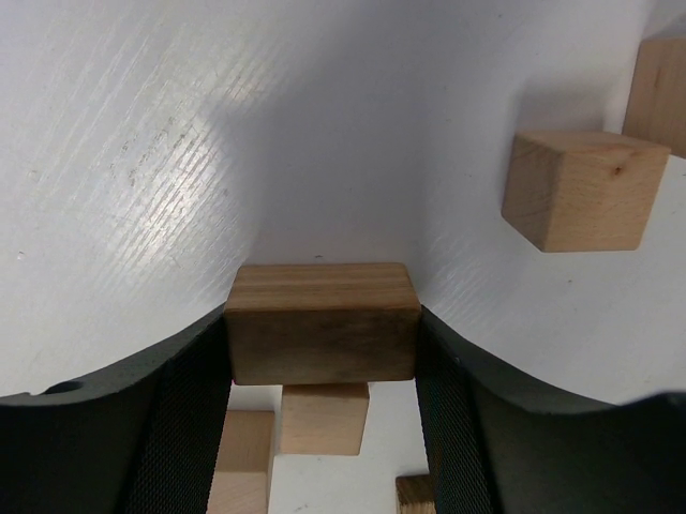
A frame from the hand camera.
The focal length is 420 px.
Question: which one is shorter in length in real life, the brown wood block at (339,323) or the plain cube at (323,417)?
Answer: The plain cube

Question: With respect to the picture, does the marked cube at (241,482) head down or up to reach the brown wood block at (339,323)?
Answer: Up

Question: Which vertical direction in the image is the brown wood block at (339,323) from the plain cube at (323,417)? Answer up or down.
Answer: Up

